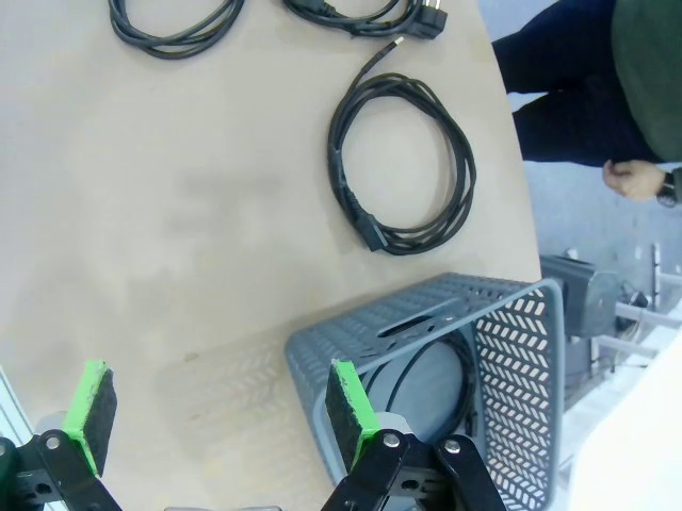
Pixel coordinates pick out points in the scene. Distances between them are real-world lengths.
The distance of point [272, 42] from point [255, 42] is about 1.5 cm.
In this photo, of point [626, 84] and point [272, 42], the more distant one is point [626, 84].
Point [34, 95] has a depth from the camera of 23.4 cm.
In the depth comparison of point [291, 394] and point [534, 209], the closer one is point [291, 394].
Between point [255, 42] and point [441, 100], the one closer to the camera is point [255, 42].
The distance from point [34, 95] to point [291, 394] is 36.3 cm.
